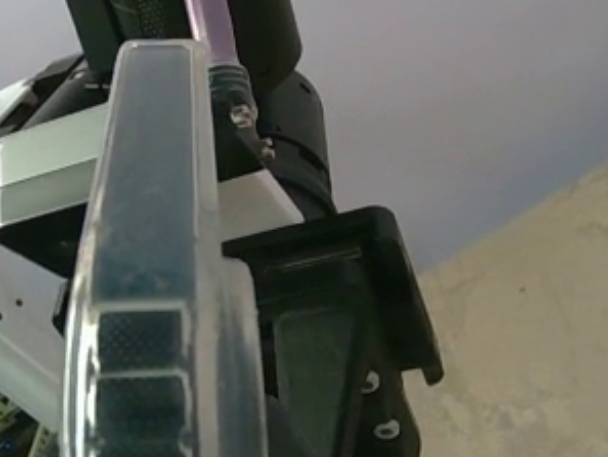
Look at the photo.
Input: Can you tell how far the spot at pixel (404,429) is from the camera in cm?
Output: 22.0 cm
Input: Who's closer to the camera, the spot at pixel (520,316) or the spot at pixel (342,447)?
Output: the spot at pixel (342,447)
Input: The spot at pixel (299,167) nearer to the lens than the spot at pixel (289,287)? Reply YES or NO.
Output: NO
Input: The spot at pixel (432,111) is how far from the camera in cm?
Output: 77.9 cm
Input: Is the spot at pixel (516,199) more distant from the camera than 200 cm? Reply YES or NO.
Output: NO
